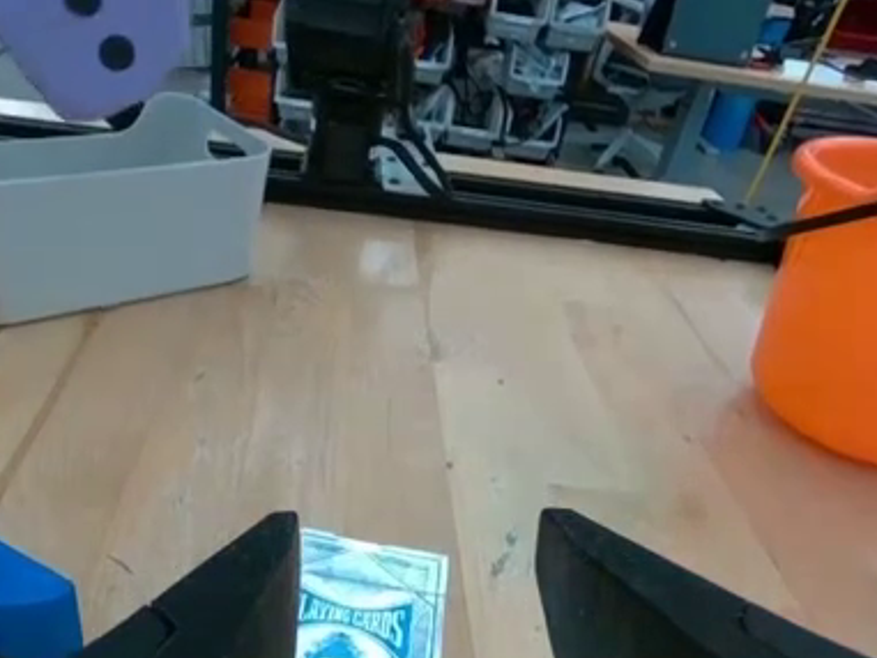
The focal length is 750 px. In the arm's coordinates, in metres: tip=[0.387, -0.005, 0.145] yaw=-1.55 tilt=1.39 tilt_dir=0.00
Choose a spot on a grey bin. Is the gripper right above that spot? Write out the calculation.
Grey bin: pixel (81, 222)
Where the gripper would land: below the image
Offset right in the image ≈ -0.141 m
Offset up in the image ≈ 0.292 m
Image right, in the arm's axes = (cos(yaw), sin(yaw)) = (cos(-1.55), sin(-1.55)) = (0.021, -1.000)
Image up, in the arm's axes = (-sin(yaw), cos(yaw)) = (1.000, 0.021)
Move = offset right × image right + offset up × image up = -0.141 × (0.021, -1.000) + 0.292 × (1.000, 0.021) = (0.289, 0.147) m
Goal = tip + move = (0.387, -0.005) + (0.289, 0.147) = (0.676, 0.142) m
Distance to move = √(0.289² + 0.147²) = 0.324 m
Lined up (within 0.02 m)? 0.324 ≥ 0.02, so no
